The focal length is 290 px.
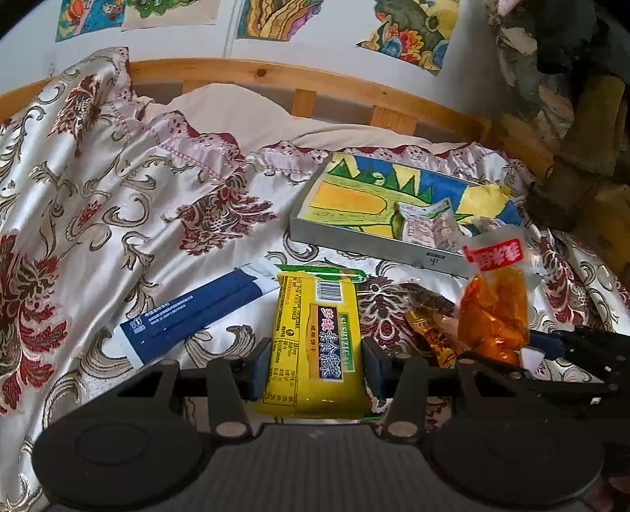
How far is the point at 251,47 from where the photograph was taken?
51.8 centimetres

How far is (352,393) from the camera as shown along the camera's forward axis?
126 millimetres

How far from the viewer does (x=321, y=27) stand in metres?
0.505

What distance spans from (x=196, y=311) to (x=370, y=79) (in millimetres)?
678

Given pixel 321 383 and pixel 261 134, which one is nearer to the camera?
pixel 321 383

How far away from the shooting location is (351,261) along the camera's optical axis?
13.73 inches

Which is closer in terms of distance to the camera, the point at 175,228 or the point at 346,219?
the point at 175,228

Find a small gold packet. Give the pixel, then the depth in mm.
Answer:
[433, 334], 255 mm

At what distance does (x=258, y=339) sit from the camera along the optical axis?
0.225 m

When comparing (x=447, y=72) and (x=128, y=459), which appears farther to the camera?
(x=447, y=72)

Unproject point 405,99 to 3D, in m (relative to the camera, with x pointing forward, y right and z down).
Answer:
(0.589, 0.211, -0.417)

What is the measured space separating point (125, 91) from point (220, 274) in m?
0.469

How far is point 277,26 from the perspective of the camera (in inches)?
19.35

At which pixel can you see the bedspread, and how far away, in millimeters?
[118, 197], 275 millimeters

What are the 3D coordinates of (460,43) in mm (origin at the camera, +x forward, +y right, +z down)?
(527, 384, -618)

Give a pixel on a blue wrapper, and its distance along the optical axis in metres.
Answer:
(196, 311), 0.230 metres

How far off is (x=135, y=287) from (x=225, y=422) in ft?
0.716

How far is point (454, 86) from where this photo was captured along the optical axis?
0.616 meters

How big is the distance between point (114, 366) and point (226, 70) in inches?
24.13

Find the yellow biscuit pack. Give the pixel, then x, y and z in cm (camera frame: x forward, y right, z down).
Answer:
[315,342], at (14.8, -0.1, 3.6)

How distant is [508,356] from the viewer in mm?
154
